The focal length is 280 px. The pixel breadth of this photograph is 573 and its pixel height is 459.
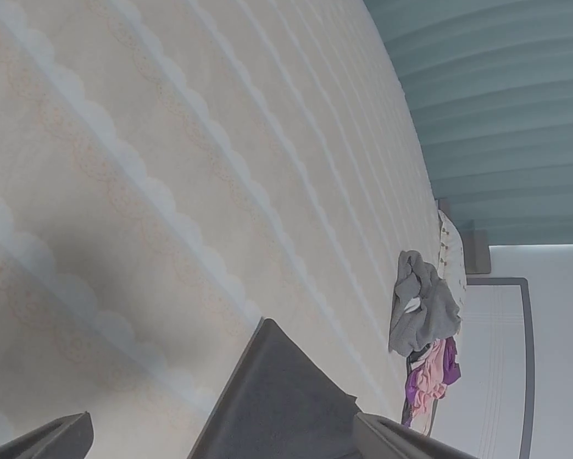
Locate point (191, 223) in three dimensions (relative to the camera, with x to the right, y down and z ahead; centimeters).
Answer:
(-6.2, -0.5, 18.3)

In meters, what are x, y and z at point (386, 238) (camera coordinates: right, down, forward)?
(0.191, 0.013, 0.548)

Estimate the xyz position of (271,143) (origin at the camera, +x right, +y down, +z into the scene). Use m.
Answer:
(-0.013, -0.081, 0.271)

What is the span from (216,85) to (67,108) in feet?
0.413

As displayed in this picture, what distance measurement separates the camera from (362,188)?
463 millimetres

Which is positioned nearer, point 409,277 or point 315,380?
point 315,380

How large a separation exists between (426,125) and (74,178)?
5.369 ft

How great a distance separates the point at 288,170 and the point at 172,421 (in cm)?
24.0

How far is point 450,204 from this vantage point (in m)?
1.702

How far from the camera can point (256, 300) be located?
226mm

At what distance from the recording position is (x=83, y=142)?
0.423 ft

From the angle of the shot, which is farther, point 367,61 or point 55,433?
point 367,61

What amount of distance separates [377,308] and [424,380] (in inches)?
14.85

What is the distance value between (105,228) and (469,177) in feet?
5.946

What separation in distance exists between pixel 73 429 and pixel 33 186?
0.113 meters

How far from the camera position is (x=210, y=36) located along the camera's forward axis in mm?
225

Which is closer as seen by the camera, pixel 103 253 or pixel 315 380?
pixel 103 253

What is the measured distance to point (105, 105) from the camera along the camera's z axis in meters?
0.142

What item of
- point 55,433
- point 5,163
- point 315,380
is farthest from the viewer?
point 315,380

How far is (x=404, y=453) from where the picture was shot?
0.060 meters

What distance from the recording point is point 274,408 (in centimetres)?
21.0

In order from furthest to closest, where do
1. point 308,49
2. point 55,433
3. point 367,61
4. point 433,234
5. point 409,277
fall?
point 433,234 → point 367,61 → point 409,277 → point 308,49 → point 55,433

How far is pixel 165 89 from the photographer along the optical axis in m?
0.179
